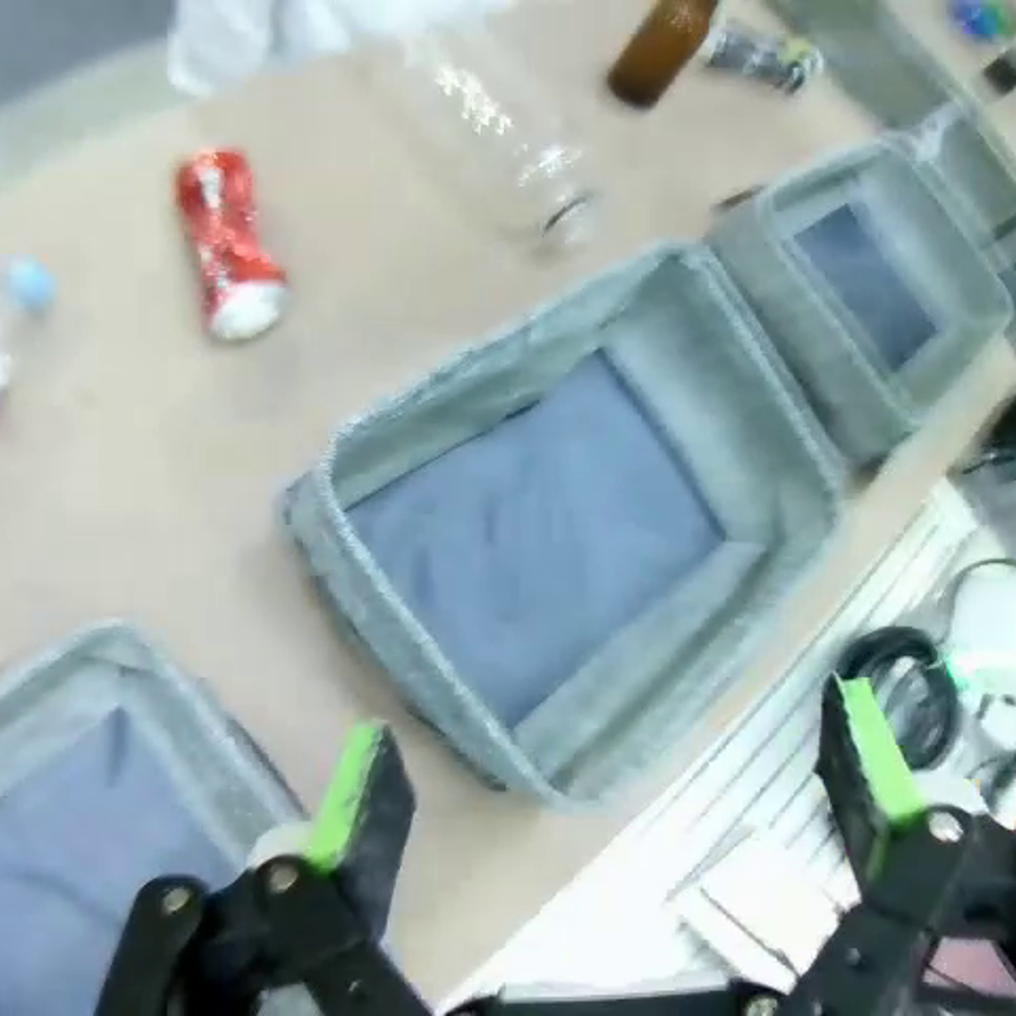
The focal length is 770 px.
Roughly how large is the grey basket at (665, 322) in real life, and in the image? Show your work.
Actual size ≈ 22.0 cm
Edges: (474, 350), (698, 716)
Size in the image = √((698 - 474)² + (716 - 350)²) = 429 px
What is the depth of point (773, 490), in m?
0.524
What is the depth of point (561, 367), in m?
0.480
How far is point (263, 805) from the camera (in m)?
0.309
